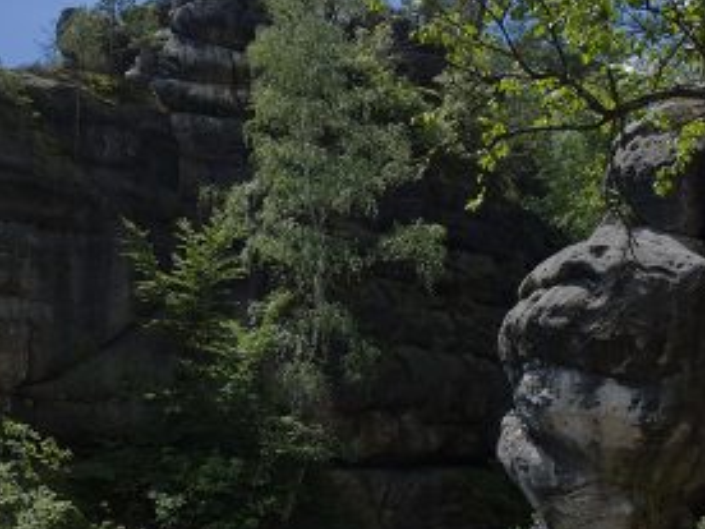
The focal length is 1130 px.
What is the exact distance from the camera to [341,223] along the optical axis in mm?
22045

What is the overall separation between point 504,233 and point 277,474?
356 inches

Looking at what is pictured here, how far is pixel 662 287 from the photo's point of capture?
11.5 m

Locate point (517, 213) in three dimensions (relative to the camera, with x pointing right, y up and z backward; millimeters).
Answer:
(3770, 1164, -26187)

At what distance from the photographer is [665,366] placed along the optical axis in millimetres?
11375

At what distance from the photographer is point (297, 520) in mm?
19793

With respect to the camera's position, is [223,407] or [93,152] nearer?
[223,407]

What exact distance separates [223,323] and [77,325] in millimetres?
3321

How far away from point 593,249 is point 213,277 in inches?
396

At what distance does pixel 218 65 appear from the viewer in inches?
995

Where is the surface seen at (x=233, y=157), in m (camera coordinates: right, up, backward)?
(-2.58, 2.32, -24.54)

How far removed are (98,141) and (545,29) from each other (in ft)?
60.3

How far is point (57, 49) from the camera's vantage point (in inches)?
1058

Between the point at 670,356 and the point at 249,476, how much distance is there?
9.03m

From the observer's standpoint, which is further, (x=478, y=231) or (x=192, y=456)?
(x=478, y=231)

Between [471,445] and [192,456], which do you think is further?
[471,445]

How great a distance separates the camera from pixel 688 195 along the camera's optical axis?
42.9ft

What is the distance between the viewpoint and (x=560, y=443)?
38.7 feet

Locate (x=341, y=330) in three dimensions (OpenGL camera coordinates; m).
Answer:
(-0.21, -1.20, -20.31)

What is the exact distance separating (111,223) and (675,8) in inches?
710

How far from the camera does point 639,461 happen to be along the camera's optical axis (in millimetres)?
11428
